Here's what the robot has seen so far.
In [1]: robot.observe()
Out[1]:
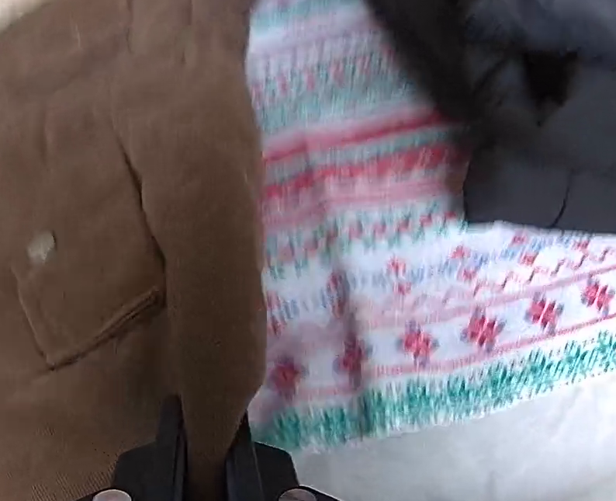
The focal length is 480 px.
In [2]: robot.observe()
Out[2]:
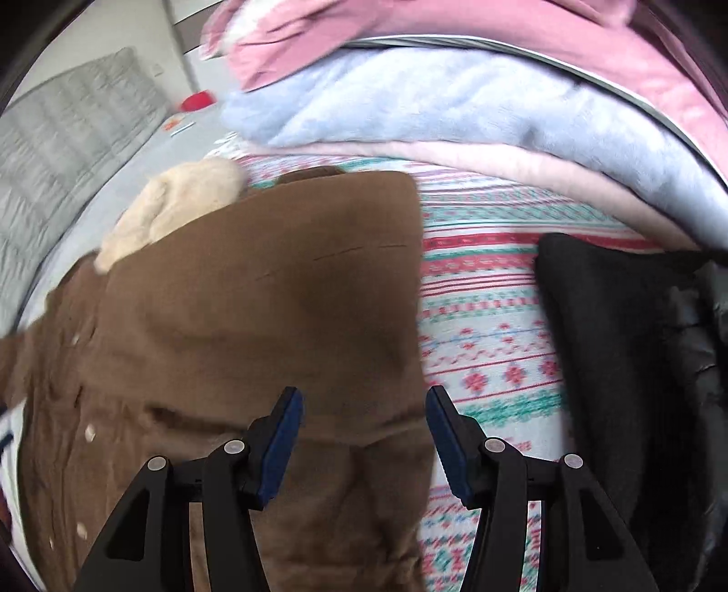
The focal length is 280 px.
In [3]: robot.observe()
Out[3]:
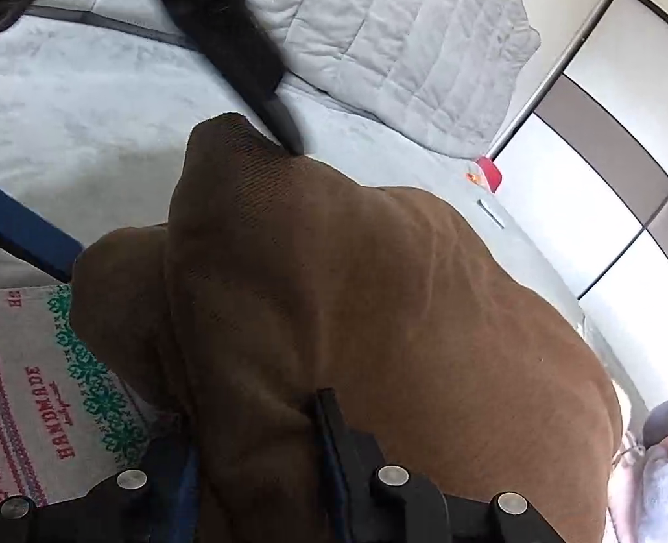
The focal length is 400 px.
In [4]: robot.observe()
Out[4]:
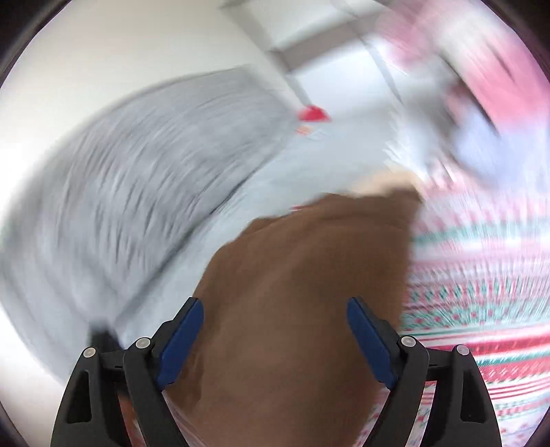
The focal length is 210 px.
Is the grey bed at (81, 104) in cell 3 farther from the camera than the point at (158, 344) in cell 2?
Yep.
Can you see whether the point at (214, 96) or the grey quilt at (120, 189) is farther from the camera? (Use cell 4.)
point at (214, 96)
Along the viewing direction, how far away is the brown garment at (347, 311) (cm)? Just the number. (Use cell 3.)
12.7
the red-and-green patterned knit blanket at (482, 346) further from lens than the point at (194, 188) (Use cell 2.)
Nope.
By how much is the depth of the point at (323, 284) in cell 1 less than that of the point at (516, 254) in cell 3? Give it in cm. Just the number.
65.2
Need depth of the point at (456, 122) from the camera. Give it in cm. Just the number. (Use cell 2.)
25.5
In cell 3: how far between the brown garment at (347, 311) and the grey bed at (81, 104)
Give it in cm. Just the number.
26.7
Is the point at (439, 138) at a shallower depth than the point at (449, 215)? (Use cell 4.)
Nope.
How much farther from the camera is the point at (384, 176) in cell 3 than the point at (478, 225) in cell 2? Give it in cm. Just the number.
32.1
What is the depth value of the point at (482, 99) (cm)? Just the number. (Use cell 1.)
17.9
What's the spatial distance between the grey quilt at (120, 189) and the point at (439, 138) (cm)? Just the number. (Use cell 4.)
92.2
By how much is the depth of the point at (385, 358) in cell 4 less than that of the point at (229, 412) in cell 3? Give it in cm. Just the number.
2.8
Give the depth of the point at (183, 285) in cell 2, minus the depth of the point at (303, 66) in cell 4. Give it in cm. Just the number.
-111.3
